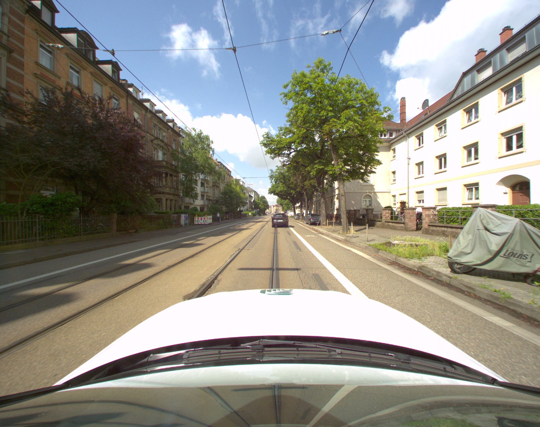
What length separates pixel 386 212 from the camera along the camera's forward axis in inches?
650

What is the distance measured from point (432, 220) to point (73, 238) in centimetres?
2018

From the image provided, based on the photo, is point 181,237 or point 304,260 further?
point 181,237

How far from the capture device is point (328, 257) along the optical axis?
23.0 ft

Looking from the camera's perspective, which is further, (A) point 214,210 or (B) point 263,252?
(A) point 214,210

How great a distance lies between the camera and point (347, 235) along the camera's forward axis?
1298 cm

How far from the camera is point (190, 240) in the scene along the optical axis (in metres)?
11.7

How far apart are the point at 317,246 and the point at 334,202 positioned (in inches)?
901

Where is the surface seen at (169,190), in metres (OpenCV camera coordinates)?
(-14.86, -3.10, 28.86)

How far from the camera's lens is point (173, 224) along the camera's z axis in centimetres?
2139

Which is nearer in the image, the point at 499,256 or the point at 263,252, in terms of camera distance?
the point at 499,256

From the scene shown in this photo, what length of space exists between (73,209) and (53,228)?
1244 mm

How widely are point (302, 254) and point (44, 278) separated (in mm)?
7180

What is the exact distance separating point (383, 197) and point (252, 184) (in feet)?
105

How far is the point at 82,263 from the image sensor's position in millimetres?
6555

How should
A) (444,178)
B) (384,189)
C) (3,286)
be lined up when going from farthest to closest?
(384,189) → (444,178) → (3,286)

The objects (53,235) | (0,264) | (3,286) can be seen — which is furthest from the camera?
(53,235)

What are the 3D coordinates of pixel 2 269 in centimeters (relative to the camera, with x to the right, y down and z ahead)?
(-835, 172, 623)

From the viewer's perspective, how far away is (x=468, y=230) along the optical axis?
4572 mm

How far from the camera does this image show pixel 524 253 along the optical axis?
13.0ft

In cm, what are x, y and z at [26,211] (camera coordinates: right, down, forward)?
(-1113, -4, 910)

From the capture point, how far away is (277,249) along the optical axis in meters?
8.45

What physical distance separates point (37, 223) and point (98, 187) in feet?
9.96
